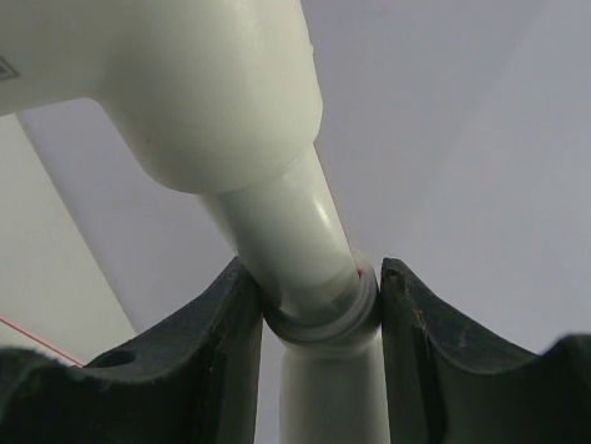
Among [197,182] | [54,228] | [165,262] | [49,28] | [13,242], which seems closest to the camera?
[49,28]

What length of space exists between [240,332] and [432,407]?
4.6cm

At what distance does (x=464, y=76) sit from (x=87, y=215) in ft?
1.761

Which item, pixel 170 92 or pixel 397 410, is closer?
pixel 170 92

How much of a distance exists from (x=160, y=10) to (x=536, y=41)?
0.625m

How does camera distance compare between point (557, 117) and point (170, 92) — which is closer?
point (170, 92)

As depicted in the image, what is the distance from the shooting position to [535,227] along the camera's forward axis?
2.280ft

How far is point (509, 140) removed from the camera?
2.072ft

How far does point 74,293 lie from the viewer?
2.172 feet

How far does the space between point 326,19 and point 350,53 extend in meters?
0.049

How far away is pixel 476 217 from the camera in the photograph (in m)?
0.689

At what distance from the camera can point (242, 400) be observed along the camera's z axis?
0.108m

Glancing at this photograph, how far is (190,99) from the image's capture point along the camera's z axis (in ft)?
0.247

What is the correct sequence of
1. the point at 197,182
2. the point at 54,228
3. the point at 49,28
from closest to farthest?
the point at 49,28, the point at 197,182, the point at 54,228

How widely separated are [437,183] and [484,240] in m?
0.123

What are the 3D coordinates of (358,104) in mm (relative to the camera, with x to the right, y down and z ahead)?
(80, -149, 613)

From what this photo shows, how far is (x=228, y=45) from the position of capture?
2.81 inches

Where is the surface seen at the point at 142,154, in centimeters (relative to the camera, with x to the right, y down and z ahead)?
(-2.6, -1.2, 8.6)

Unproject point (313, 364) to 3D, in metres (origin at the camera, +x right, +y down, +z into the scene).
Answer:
(0.005, 0.040, 0.139)

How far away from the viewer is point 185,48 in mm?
70

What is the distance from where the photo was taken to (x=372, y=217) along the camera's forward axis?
0.691 metres

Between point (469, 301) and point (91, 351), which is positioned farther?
point (469, 301)

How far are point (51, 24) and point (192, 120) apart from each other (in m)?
0.022
